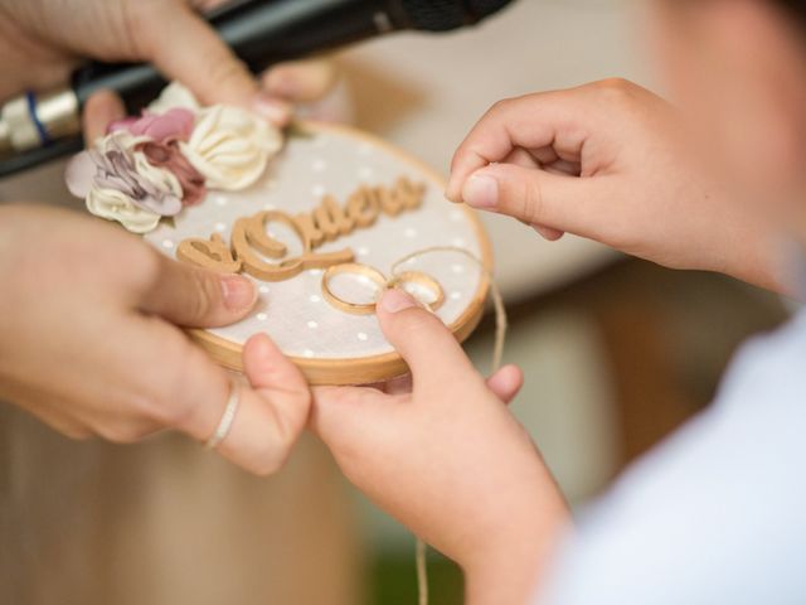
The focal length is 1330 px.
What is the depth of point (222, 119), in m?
0.454
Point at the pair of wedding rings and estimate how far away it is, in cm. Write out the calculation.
Location: (380, 286)
Opposite edges: (323, 285), (443, 291)
Apparent size = sqrt((443 - 323)^2 + (291 - 285)^2) = 120 px
Real size: about 3.9 cm
Distance = focal length * real size / apparent size = 1330 * 3.9 / 120 = 43.2 cm
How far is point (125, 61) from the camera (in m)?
0.503
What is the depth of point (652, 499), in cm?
36.9
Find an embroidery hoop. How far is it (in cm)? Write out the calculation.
Location: (377, 361)
Opposite edges: (241, 371), (447, 202)
Apparent size = sqrt((447 - 241)^2 + (371 - 202)^2) = 266 px
Real size: about 8.2 cm
Distance = focal length * real size / apparent size = 1330 * 8.2 / 266 = 41.0 cm
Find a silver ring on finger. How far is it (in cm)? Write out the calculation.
Location: (226, 417)
Opposite edges: (213, 449), (237, 383)
Apparent size = sqrt((237 - 213)^2 + (449 - 383)^2) = 70 px
Real size: about 2.1 cm
Distance = focal length * real size / apparent size = 1330 * 2.1 / 70 = 39.9 cm
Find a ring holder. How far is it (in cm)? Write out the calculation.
Location: (329, 246)
Opposite edges: (147, 241), (490, 251)
Apparent size = sqrt((490 - 147)^2 + (251 - 241)^2) = 343 px
Real size: about 11.3 cm
Distance = focal length * real size / apparent size = 1330 * 11.3 / 343 = 43.8 cm
